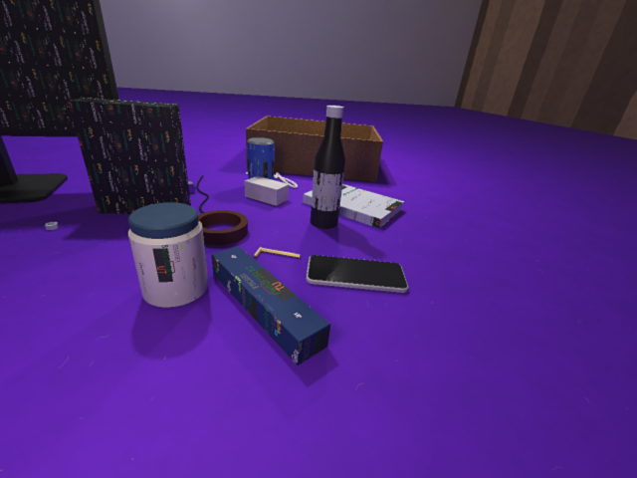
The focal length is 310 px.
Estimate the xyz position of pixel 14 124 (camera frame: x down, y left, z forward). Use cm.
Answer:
(-23.2, 61.9, 63.9)

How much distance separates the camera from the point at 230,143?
4.097 feet

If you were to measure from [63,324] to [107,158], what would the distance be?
337 mm

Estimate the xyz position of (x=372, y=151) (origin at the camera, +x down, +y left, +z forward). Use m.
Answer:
(-0.255, -0.159, 0.920)

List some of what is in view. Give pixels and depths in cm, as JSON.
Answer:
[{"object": "phone", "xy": [356, 274], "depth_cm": 49.5}, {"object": "can", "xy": [260, 157], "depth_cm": 76.7}, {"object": "box", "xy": [272, 305], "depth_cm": 37.3}]

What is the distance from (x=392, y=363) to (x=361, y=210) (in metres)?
0.39

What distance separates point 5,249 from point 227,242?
0.34 meters

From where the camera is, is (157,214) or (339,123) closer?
(157,214)

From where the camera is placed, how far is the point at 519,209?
0.84 m

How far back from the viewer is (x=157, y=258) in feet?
1.20

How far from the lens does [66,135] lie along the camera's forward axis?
0.68 meters

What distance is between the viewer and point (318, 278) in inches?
18.80

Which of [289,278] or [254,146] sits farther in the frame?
[254,146]

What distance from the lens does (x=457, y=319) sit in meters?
0.43

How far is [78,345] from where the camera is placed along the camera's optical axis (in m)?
0.34

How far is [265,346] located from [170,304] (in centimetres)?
13.7

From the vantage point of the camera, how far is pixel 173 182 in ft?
2.02
